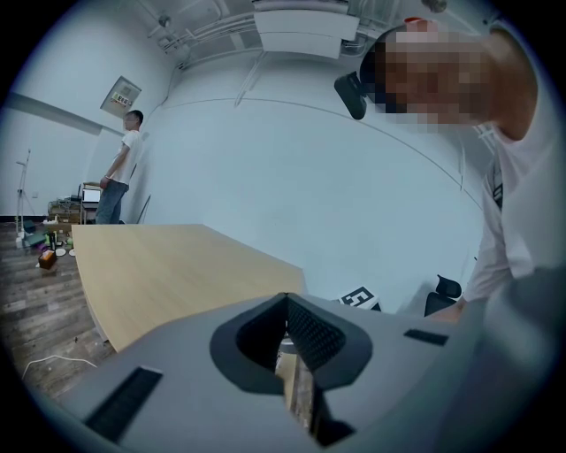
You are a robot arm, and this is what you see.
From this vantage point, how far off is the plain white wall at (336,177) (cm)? 96.6 centimetres
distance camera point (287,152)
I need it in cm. 101.5 centimetres
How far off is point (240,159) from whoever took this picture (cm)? 107.6 centimetres
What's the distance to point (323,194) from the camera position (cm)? 98.7 centimetres
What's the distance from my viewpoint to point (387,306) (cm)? 92.5 centimetres
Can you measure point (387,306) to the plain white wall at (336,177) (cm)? 123.7 centimetres
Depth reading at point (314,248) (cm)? 101.3 centimetres
